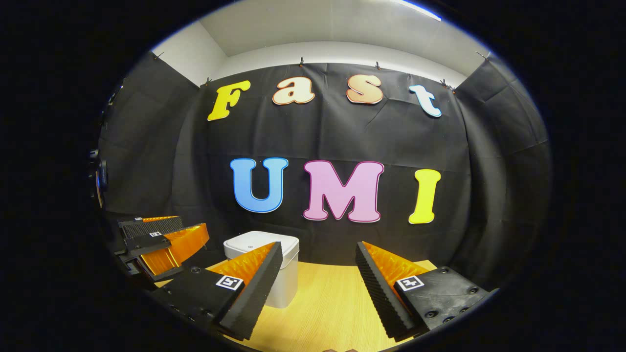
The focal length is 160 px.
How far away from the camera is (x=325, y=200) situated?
0.687 meters

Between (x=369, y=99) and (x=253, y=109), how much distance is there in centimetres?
63.6

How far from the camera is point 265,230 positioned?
0.756 meters

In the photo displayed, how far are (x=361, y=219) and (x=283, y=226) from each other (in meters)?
0.376

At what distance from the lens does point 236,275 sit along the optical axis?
0.077 metres

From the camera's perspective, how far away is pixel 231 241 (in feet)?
1.301

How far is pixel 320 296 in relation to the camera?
45.8 cm

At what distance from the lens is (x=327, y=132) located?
2.267ft

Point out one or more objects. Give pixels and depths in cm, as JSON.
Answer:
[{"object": "bin", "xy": [286, 273], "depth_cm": 37.7}]

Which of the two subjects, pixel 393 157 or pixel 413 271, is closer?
pixel 413 271

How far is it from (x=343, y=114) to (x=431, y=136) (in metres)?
0.479

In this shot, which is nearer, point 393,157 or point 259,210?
point 393,157

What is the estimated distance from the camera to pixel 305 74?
72.2cm

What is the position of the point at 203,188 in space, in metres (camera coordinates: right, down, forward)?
(-0.636, 0.051, 0.717)

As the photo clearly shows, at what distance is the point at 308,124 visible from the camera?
2.328 feet

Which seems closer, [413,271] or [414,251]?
[413,271]

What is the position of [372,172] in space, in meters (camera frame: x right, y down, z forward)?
(0.244, -0.040, 0.641)

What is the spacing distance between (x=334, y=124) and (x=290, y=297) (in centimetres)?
84.2
